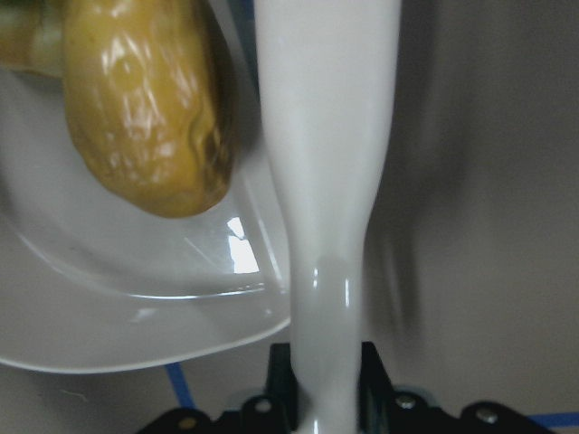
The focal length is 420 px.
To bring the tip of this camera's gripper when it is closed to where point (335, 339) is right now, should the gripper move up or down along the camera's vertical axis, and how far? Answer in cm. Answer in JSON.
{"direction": "up", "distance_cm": 2.0}

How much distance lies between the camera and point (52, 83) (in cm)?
20.0

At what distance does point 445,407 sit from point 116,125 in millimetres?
221

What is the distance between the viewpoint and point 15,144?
0.699 ft

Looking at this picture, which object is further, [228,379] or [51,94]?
[228,379]

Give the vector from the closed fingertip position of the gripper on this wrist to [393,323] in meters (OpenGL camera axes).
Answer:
(0.042, 0.003, -0.061)

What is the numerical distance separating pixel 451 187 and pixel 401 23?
75mm

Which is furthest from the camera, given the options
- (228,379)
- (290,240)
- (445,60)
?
(228,379)

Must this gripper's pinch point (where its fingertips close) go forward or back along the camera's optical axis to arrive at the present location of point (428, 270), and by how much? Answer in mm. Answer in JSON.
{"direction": "forward", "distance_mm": 48}

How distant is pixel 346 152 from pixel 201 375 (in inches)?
7.27

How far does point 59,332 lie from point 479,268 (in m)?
0.213

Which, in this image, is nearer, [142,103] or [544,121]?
[142,103]

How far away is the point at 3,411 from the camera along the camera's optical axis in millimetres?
284

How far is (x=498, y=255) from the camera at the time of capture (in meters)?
0.201

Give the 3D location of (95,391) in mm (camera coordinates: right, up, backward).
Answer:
(-124, -110, -266)

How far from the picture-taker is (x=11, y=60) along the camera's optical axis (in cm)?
16.8

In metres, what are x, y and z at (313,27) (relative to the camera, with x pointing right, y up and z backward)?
(0.006, 0.052, -0.114)

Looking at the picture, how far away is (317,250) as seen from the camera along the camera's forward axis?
5.08 inches

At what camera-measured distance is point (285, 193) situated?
0.130 m

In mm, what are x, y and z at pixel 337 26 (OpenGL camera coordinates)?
(13, 52, -114)

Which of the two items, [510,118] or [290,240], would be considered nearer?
[290,240]

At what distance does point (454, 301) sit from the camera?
212 mm

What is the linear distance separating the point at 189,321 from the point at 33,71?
0.137 metres

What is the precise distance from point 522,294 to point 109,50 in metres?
0.209

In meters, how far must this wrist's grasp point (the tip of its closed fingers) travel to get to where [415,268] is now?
0.077

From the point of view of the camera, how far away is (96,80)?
0.141 metres

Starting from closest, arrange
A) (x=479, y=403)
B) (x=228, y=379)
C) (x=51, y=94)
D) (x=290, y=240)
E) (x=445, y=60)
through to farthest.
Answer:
(x=479, y=403) → (x=290, y=240) → (x=445, y=60) → (x=51, y=94) → (x=228, y=379)
